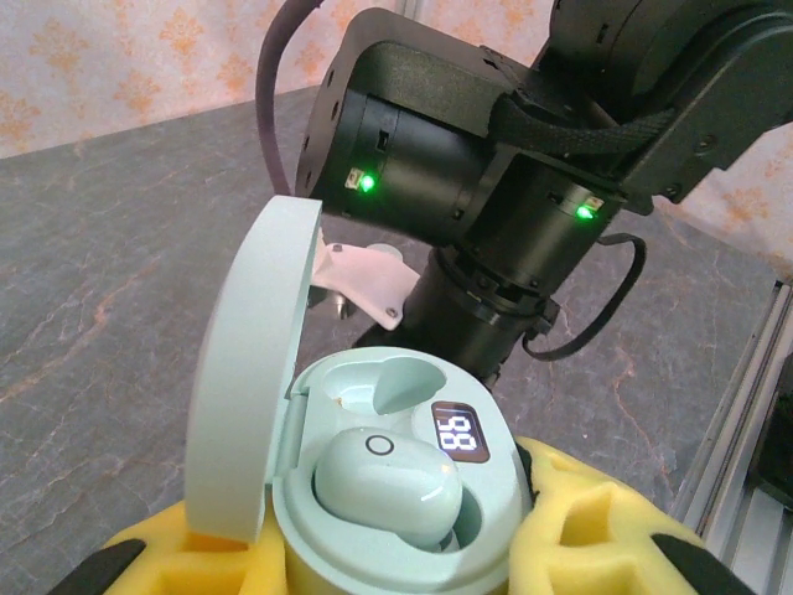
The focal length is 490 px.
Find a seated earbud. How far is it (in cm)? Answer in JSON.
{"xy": [384, 480], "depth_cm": 6.4}
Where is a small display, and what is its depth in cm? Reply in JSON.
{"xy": [461, 439], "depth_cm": 8.2}
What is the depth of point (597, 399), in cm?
42.3
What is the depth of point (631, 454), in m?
0.388
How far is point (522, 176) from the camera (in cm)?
18.3
